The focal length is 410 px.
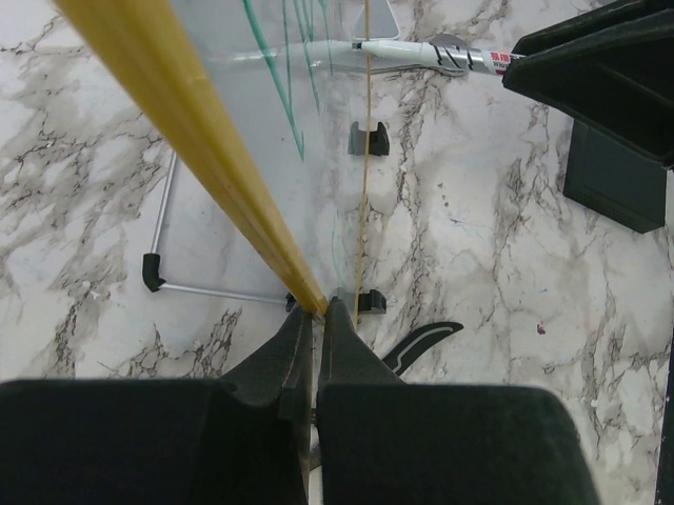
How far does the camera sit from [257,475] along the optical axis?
0.058 metres

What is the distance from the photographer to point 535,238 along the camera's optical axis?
38.7cm

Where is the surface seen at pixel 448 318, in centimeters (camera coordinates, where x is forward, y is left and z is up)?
(33.9, -8.8, -5.0)

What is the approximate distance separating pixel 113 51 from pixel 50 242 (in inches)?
11.24

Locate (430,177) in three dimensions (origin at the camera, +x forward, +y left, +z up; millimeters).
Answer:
(375, -81, 73)

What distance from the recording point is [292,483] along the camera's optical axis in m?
0.076

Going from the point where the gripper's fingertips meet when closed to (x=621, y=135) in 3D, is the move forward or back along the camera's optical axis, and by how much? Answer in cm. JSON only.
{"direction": "forward", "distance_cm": 3.9}

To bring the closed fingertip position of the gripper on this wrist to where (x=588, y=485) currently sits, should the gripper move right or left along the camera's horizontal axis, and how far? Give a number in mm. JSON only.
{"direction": "right", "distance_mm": 25}

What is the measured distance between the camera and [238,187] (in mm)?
71

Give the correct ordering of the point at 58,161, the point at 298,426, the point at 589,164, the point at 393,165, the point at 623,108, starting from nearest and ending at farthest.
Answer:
the point at 298,426
the point at 623,108
the point at 58,161
the point at 393,165
the point at 589,164

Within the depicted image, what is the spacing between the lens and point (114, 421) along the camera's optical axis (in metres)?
0.033

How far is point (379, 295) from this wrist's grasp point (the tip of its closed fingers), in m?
0.166

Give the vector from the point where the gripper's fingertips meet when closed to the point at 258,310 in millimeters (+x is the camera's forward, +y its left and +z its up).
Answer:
(151, 53, -20)

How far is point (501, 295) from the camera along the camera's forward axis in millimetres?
359

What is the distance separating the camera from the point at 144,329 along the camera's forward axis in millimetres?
277

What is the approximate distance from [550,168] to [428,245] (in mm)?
172

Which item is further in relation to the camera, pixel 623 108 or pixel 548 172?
pixel 548 172

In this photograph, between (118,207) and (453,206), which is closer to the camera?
(118,207)

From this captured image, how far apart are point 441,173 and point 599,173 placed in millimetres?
164

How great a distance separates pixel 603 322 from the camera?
0.380m

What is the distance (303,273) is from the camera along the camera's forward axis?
0.358 ft

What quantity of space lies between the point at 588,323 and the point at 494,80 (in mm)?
263

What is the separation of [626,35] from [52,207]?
0.340 meters

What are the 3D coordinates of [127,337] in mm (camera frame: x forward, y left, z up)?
(273, 141, -53)

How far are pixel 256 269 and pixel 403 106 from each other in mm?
212

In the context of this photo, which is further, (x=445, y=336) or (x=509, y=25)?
(x=509, y=25)

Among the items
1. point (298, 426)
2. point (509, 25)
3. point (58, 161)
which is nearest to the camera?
point (298, 426)
